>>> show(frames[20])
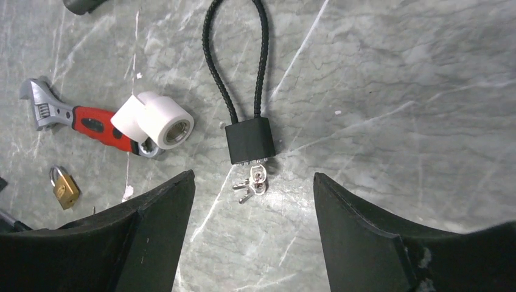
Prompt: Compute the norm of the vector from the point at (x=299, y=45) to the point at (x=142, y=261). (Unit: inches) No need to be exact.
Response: ~7 in

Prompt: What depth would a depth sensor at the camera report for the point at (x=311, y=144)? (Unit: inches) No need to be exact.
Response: ~8 in

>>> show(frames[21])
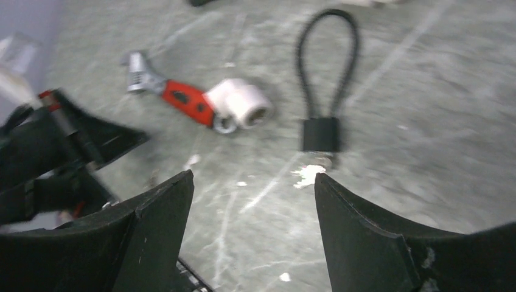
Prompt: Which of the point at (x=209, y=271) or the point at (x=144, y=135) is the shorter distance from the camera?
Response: The point at (x=209, y=271)

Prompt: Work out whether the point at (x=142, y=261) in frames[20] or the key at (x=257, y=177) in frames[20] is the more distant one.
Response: The key at (x=257, y=177) in frames[20]

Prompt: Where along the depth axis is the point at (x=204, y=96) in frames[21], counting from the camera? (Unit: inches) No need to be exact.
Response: ~13 in

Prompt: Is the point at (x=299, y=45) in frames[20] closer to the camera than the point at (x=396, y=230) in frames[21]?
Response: Nope

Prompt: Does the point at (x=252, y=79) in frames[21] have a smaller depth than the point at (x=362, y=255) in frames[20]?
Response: Nope

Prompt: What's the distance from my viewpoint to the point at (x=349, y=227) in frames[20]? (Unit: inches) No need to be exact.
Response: ~3 in

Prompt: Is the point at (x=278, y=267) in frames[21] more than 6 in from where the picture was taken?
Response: Yep

